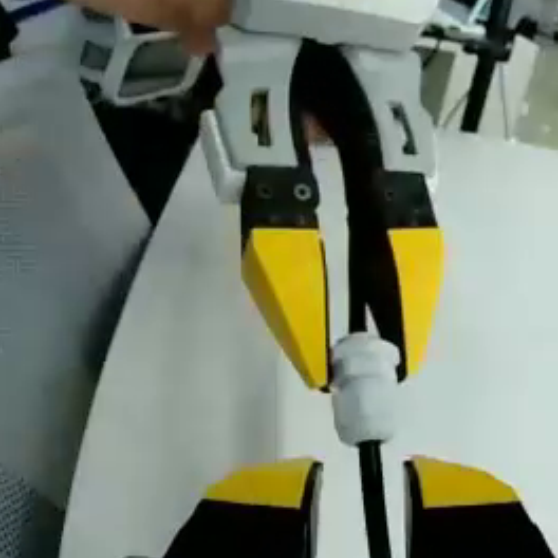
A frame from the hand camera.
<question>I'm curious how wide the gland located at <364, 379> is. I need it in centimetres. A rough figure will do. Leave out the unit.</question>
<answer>2</answer>
